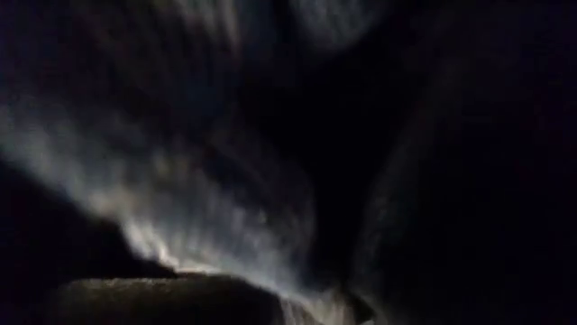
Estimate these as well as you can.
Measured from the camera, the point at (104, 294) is 3.5 cm away.
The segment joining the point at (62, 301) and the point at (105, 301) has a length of 0.5 cm.
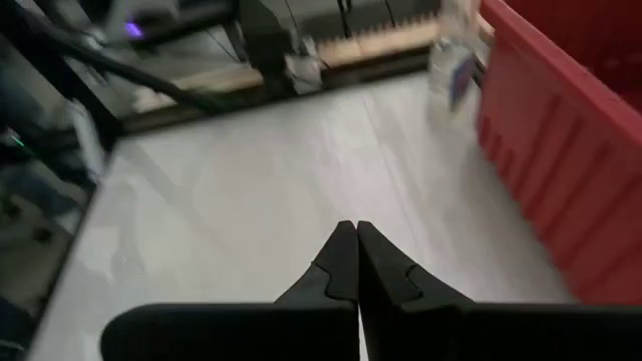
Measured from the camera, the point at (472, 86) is 57.5 cm away.
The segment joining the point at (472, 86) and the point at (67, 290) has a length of 72.8 cm.
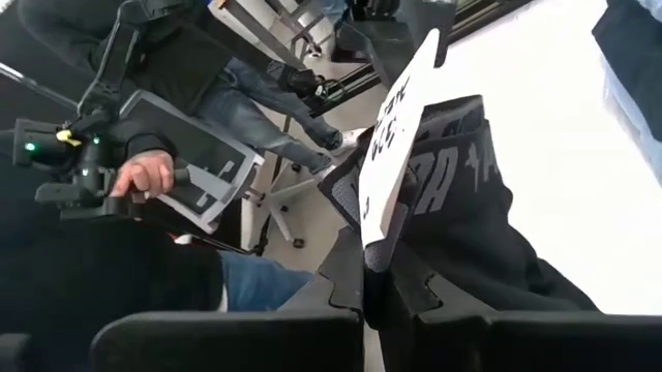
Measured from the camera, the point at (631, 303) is 31.6 cm away.
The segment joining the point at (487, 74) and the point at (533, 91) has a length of 9.4 cm.
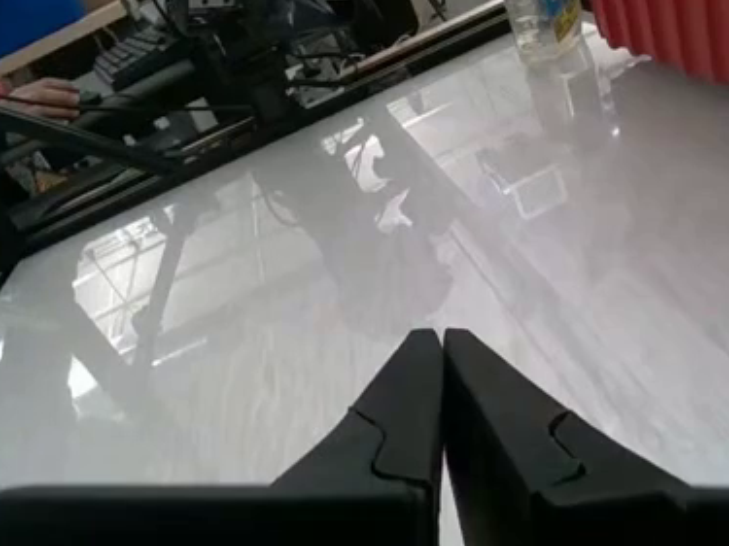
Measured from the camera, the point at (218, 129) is 76.8 cm away.
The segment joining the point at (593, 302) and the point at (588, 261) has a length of 3.5 cm.
